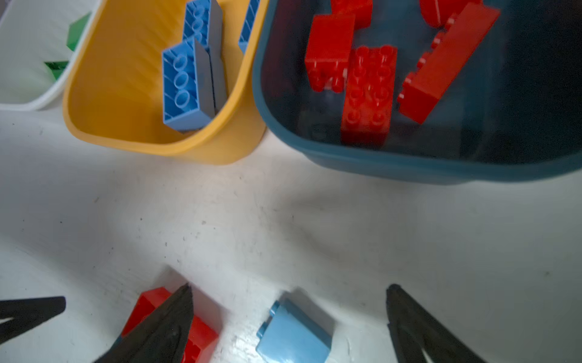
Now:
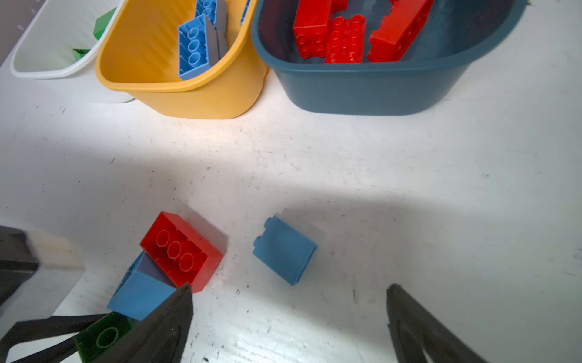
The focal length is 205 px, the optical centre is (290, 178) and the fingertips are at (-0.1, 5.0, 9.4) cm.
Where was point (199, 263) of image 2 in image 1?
[192, 356]
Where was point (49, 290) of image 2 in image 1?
out of view
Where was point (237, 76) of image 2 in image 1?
[236, 128]
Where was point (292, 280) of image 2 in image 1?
out of view
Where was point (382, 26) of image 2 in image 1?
[420, 68]
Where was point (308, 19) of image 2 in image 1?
[323, 51]
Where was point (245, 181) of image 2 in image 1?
[247, 245]
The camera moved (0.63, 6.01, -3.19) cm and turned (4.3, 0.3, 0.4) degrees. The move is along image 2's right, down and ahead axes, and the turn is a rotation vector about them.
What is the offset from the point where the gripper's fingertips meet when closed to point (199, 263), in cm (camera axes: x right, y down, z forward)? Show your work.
In image 1: (192, 356)
Lens distortion: small
Without the rotation = (192, 356) rotated by (-4.3, -0.3, -0.4) degrees = (185, 386)
Parallax in y = 386 - 263 = 123 px
Pixels from centre = 386 - 178 = 208 px
Depth = (focal length * move down - pixels from centre * move ahead) / parallax = (205 * 6.01 - 208 * (-3.19)) / 123 = (1232.05 - (-663.52)) / 123 = 1895.57 / 123 = 15.4 cm
Right of the camera ≈ -6.8 cm
Down from the camera ≈ 6.1 cm
From the fingertips = (right, down, depth) - fingertips = (-6.8, 6.1, 15.4) - (-0.1, 5.0, 9.4) = (-6.7, 1.1, 6.0) cm
If I closed now, would that point be between the fingertips? no
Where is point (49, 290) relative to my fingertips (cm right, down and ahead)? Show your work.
In image 1: out of view, so can't triangulate
Depth by eye ≈ 9.6 cm
Right of the camera ≈ -11.4 cm
Down from the camera ≈ 5.0 cm
From the fingertips = (right, down, depth) - fingertips = (-11.4, 5.0, 9.6) - (-0.1, 5.0, 9.4) = (-11.3, 0.0, 0.2) cm
If I closed now, would that point be between the fingertips? no
